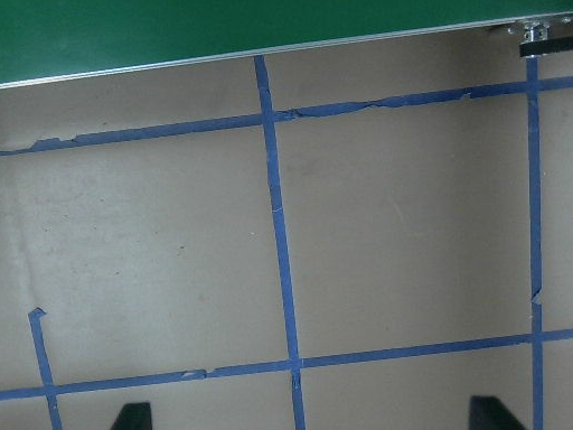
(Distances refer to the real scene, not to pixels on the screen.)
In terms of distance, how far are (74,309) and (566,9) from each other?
0.492 metres

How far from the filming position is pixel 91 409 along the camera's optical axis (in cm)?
51.3

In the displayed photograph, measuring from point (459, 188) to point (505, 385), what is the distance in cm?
20.8

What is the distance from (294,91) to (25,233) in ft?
0.932

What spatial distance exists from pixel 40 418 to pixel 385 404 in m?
0.349

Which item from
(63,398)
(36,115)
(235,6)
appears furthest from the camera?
(63,398)

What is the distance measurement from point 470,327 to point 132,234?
33.9 cm

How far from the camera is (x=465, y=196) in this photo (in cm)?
48.8

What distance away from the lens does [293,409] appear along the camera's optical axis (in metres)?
0.520

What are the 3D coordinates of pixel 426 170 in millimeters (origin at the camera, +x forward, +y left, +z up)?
(482, -129, 41)

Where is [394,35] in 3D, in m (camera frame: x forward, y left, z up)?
(0.391, -0.081, 0.134)

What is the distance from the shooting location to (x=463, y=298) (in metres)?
0.505

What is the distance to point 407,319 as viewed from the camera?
50.7cm

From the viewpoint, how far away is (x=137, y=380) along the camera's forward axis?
0.509 meters

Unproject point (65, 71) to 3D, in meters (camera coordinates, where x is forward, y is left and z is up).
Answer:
(0.383, 0.165, 0.108)

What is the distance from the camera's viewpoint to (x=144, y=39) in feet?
1.252

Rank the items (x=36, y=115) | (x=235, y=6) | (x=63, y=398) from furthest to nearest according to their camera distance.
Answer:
(x=63, y=398) → (x=36, y=115) → (x=235, y=6)

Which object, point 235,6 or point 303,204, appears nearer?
point 235,6

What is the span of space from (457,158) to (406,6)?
0.509 ft

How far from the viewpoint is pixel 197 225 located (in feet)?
1.586

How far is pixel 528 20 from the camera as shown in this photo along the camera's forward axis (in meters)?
0.401
